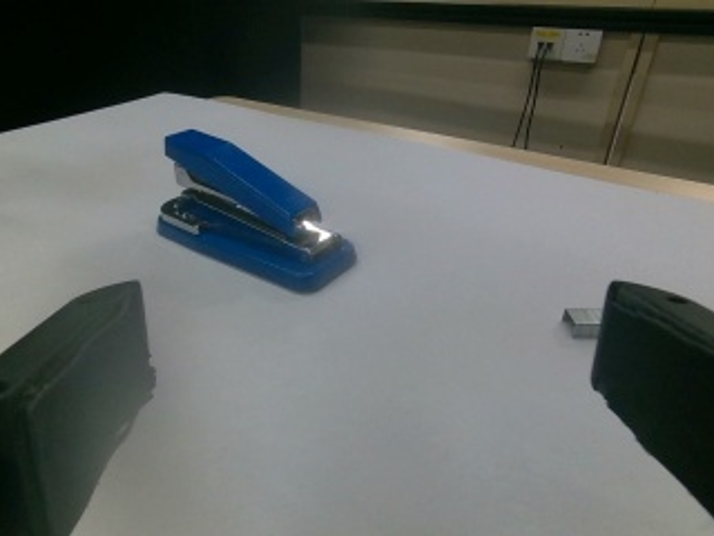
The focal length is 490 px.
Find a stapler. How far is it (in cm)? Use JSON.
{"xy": [242, 217], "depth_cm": 28.4}
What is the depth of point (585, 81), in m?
1.283
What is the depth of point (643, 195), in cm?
35.1
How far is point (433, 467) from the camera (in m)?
0.167
